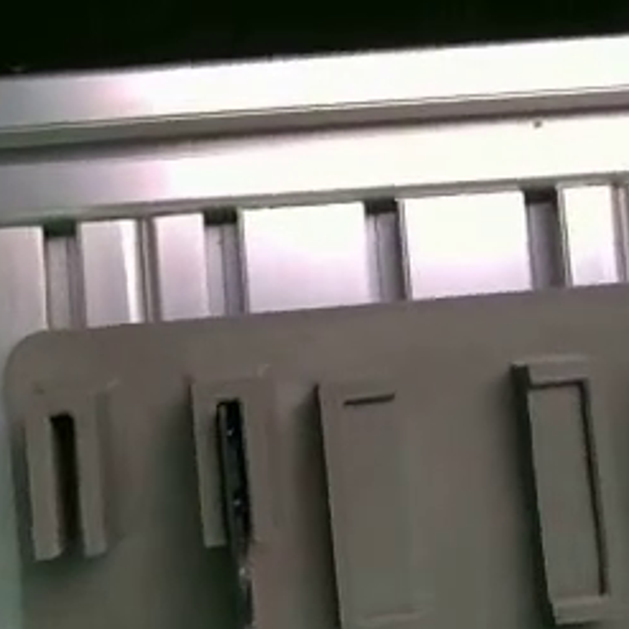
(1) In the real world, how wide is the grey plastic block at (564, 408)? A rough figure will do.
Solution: 16 mm
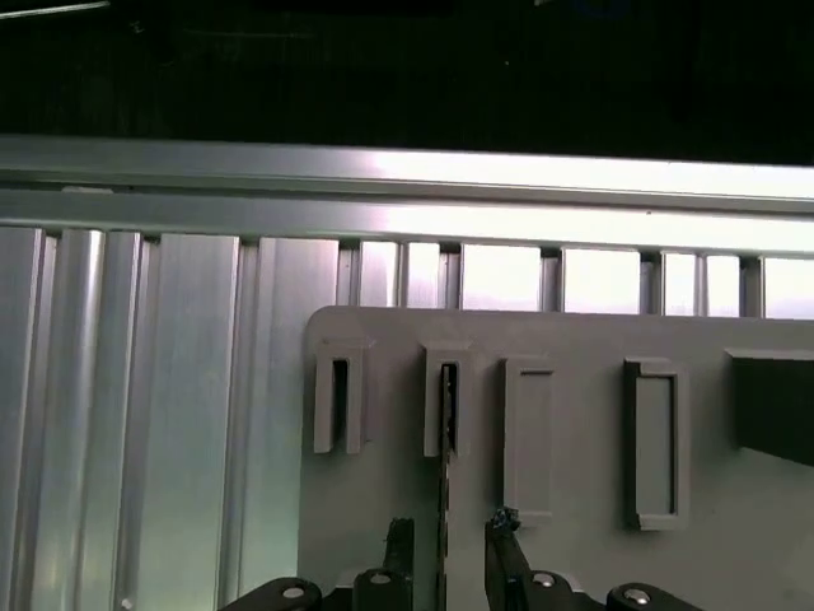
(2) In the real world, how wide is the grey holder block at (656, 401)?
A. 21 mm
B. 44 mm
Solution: A.
